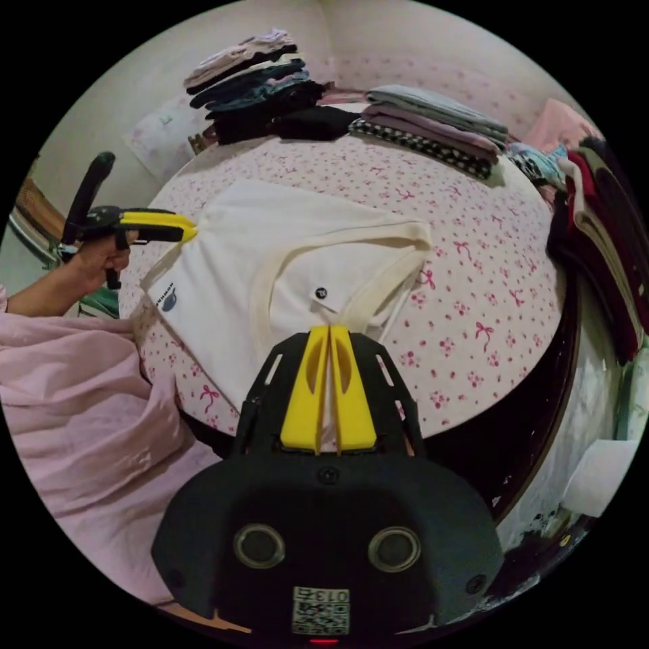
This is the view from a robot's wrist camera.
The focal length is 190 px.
Which has the larger distance to the camera, point <322, 166> or point <419, 289>? point <322, 166>
Guess how far point <459, 238> is from the lens. Measure in inches. No need to be exact. 9 in
camera to point <203, 386> distance pls
Measure in inches. No need to be exact. 9 in
Please determine how far apart point <157, 349> and point <435, 314> are. Measure in inches. No need to be exact. 18 in
distance from camera to point <435, 314>? Measure in inches. No need to be exact. 8 in
Can you tell if point <385, 205> is more than 20 in away from the camera? no
Let me know the depth of point <157, 349>. Measure in inches. No need to be exact. 10 in
